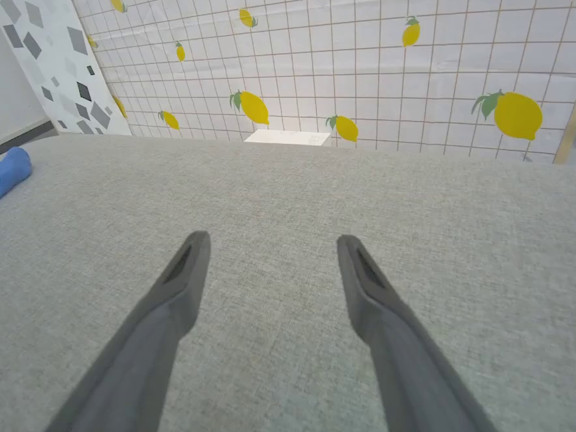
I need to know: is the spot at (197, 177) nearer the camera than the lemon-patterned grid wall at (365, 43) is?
Yes
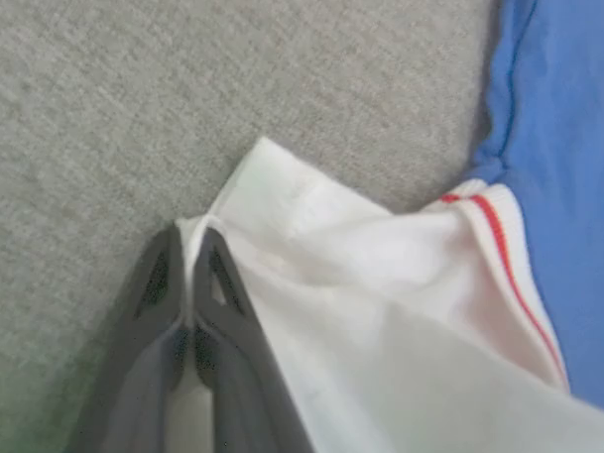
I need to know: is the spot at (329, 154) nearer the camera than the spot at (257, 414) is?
No
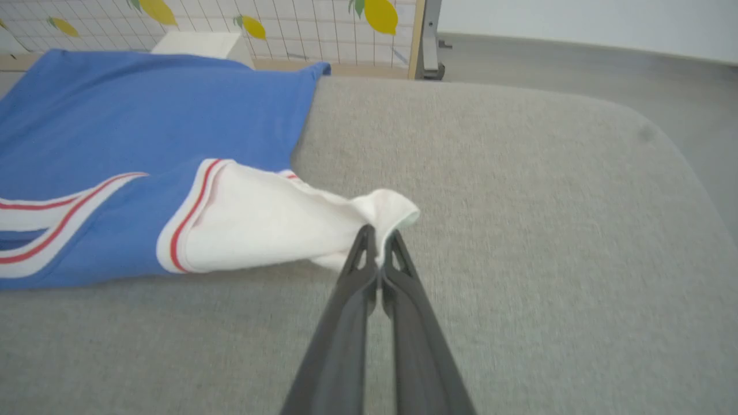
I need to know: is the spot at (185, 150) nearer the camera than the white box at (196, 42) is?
Yes
